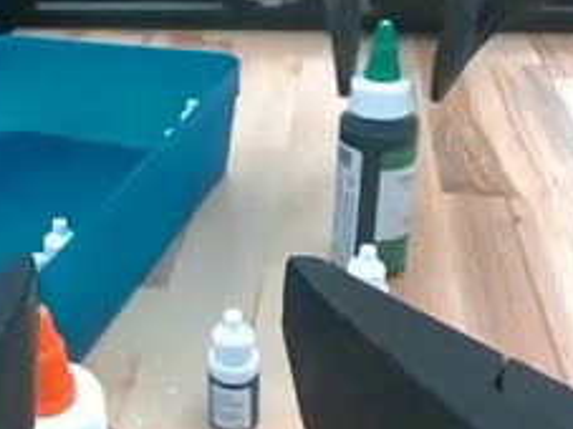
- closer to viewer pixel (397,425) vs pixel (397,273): Pixel (397,425).
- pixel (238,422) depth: 12.5 in.
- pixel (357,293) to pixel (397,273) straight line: 12.4 in.
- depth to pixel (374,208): 14.8 in.
